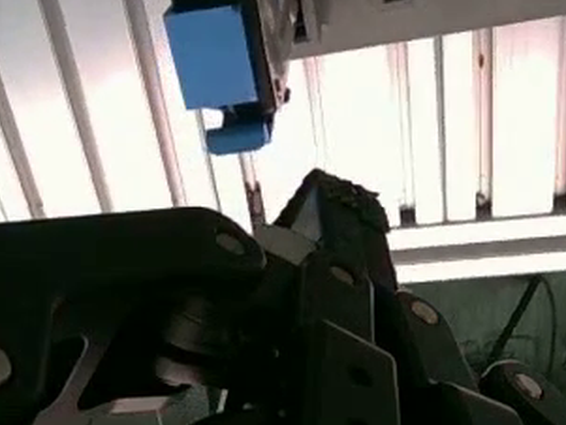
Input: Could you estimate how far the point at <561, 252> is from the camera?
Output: 0.40 meters.
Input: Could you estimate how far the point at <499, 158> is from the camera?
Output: 0.38 meters.
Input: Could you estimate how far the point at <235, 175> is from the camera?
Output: 0.40 meters.
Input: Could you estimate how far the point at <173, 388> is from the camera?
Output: 0.11 meters.
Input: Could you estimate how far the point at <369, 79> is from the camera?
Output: 0.37 meters.
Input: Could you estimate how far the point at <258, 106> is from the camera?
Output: 0.21 meters.
